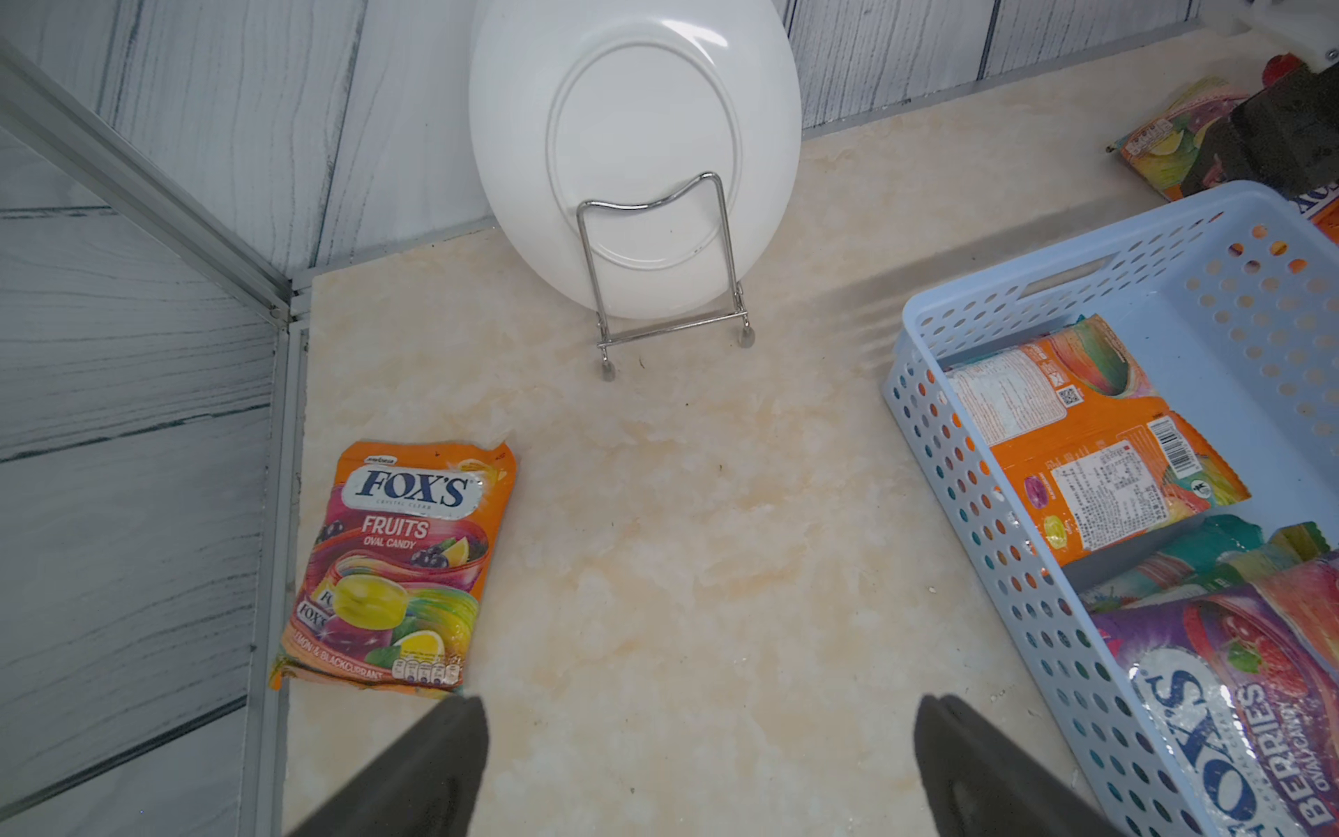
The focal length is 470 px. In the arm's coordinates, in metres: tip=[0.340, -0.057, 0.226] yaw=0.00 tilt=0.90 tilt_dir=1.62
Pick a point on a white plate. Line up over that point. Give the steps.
White plate: at (634, 145)
Going straight down, the gripper lands at: (708, 682)
Offset right in the image ≈ -0.031 m
Offset up in the image ≈ 0.257 m
Image right, in the arm's axes = (cos(yaw), sin(yaw)) = (cos(0.00), sin(0.00)) = (1.000, 0.000)
Image up, in the arm's axes = (-sin(yaw), cos(yaw)) = (0.000, 1.000)
Move = offset right × image right + offset up × image up = -0.031 × (1.000, 0.000) + 0.257 × (0.000, 1.000) = (-0.031, 0.257) m
Goal = tip + move = (0.340, -0.057) + (-0.031, 0.257) = (0.309, 0.200) m
Distance to move = √((-0.031)² + 0.257²) = 0.259 m
Lined up to begin with (within 0.02 m)? 0.259 ≥ 0.02, so no
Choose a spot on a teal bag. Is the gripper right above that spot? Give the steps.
Teal bag: at (1188, 552)
Going straight down, the gripper lands at: (708, 682)
Offset right in the image ≈ 0.291 m
Offset up in the image ≈ 0.065 m
Image right, in the arm's axes = (cos(yaw), sin(yaw)) = (cos(0.00), sin(0.00)) = (1.000, 0.000)
Image up, in the arm's axes = (-sin(yaw), cos(yaw)) = (0.000, 1.000)
Move = offset right × image right + offset up × image up = 0.291 × (1.000, 0.000) + 0.065 × (0.000, 1.000) = (0.291, 0.065) m
Goal = tip + move = (0.340, -0.057) + (0.291, 0.065) = (0.631, 0.008) m
Distance to move = √(0.291² + 0.065²) = 0.298 m
Lined up (within 0.02 m)? 0.298 ≥ 0.02, so no
